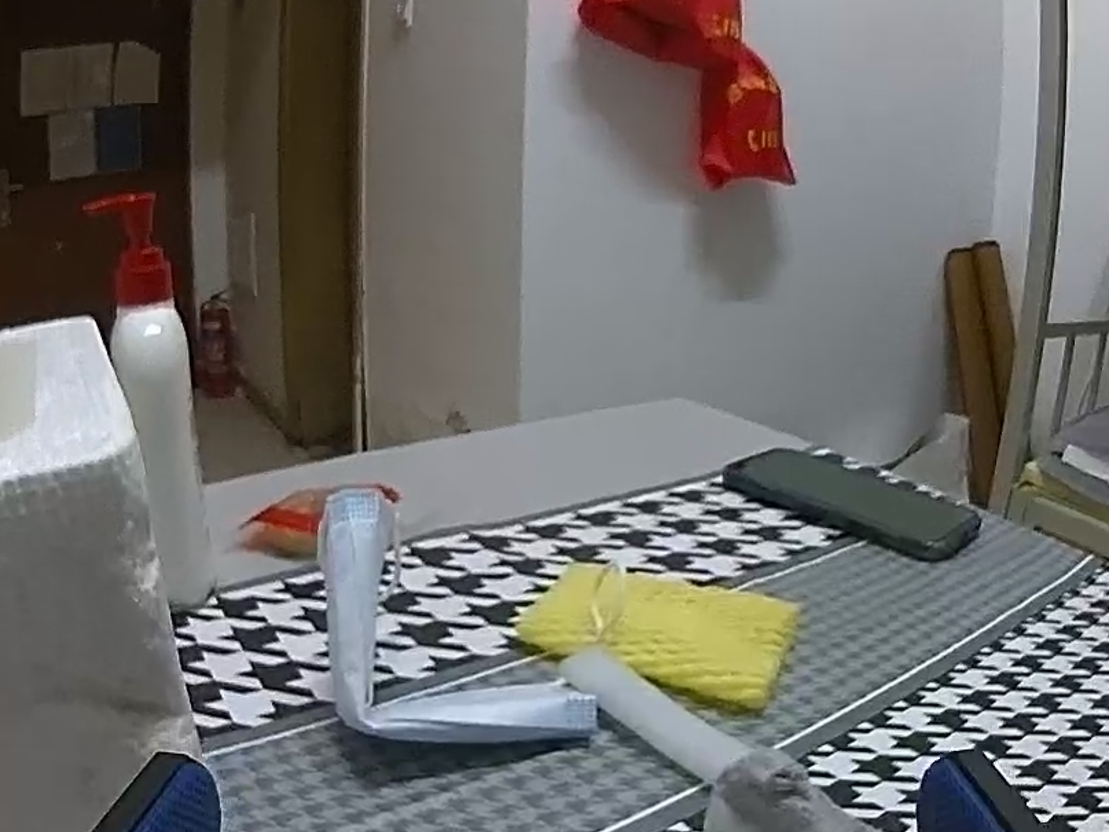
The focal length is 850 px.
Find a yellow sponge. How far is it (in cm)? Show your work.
Pixel: (700, 642)
Opposite edges: (546, 593), (783, 661)
Apparent size = √((783 - 546)² + (661 - 593)²) = 247 px
True size ≈ 11.0 cm
Depth = focal length · true size / apparent size = 850 · 11.0 / 247 = 37.9 cm
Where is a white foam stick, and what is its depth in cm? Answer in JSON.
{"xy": [646, 710], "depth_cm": 31.0}
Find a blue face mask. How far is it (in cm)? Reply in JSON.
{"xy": [356, 537], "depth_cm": 30.3}
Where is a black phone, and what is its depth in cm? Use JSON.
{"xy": [899, 517], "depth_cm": 48.4}
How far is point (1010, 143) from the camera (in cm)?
209.5
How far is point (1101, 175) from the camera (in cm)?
187.6
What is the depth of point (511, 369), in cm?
154.9
